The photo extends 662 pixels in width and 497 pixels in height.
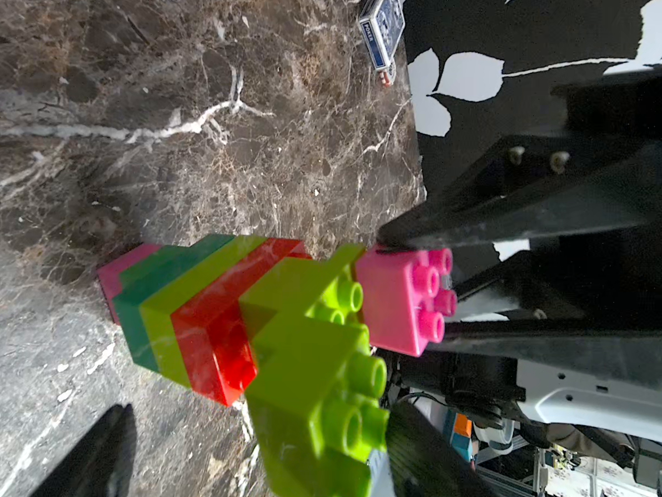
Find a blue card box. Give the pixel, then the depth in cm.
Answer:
(382, 24), 43.7 cm

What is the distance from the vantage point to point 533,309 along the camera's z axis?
0.607 ft

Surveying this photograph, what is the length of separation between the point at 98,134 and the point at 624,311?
22.7 centimetres

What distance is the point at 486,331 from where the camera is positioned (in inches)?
5.94

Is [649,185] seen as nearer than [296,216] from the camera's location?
Yes

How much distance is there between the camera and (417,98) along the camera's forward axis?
27.21 inches

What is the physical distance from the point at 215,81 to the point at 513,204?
0.638ft

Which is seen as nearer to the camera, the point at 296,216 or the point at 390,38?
the point at 296,216

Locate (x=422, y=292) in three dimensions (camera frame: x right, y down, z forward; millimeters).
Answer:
(29, 13, 138)

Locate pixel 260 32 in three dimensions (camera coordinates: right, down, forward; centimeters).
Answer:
(-5.5, -16.0, 27.6)

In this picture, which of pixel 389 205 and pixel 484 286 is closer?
pixel 484 286

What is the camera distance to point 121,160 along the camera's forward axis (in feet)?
0.60

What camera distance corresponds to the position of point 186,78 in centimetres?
21.6

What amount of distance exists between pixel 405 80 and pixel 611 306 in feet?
1.61

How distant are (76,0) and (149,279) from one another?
13.5 centimetres

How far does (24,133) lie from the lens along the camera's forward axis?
0.458 ft

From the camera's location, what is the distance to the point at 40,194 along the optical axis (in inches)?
5.83

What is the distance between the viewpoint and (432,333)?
0.465 ft
